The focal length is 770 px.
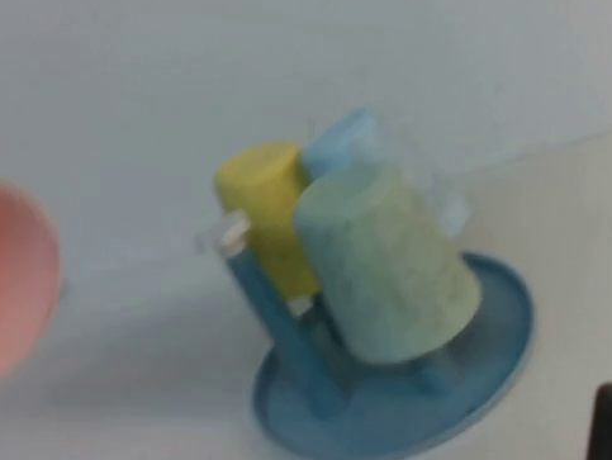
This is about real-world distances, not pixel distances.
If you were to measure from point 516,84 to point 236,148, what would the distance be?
24.6 centimetres

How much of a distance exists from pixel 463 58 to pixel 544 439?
31.3 centimetres

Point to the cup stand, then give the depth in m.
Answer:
(497, 331), 0.440 m

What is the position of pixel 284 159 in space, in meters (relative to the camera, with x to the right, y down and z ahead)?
(-0.012, -0.040, 0.435)

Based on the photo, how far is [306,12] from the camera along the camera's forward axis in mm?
585

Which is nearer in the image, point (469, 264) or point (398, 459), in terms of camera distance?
point (398, 459)

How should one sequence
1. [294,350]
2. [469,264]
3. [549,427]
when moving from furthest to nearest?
[469,264], [294,350], [549,427]

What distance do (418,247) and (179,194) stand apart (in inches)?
16.07

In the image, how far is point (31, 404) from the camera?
661 millimetres

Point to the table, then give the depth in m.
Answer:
(596, 204), 0.497 m

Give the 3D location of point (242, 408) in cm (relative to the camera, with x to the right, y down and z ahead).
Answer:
(-4.1, 11.6, 50.2)

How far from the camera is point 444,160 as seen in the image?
63.2 centimetres

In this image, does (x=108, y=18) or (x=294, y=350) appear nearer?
(x=294, y=350)

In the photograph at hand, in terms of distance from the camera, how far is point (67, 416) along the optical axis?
0.609 m

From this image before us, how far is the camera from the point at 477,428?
38.9 centimetres

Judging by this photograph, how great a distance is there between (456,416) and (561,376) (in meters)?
0.058

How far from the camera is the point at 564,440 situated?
35.7cm

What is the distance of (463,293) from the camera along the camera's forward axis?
1.235 ft

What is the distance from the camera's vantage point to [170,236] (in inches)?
30.10
